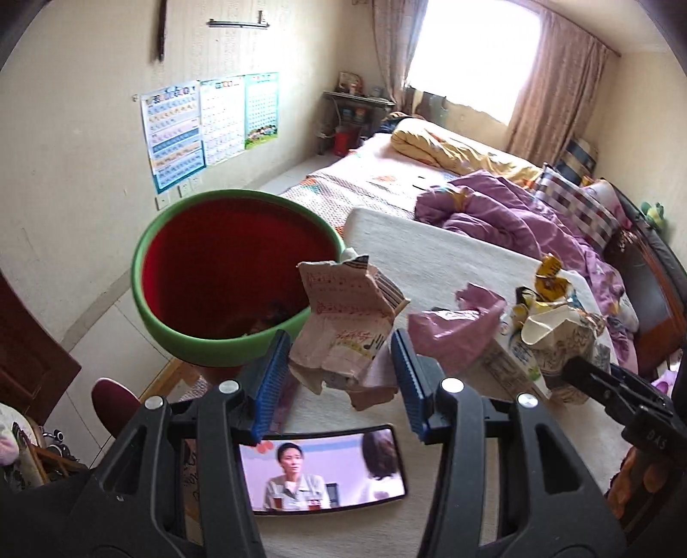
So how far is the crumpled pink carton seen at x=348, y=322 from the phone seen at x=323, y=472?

5.5 in

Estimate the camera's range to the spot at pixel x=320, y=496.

5.6 in

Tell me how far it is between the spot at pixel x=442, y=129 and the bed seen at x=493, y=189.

40.6 in

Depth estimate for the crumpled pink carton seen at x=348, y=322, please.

4.6 in

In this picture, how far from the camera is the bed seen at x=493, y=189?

44.6 in

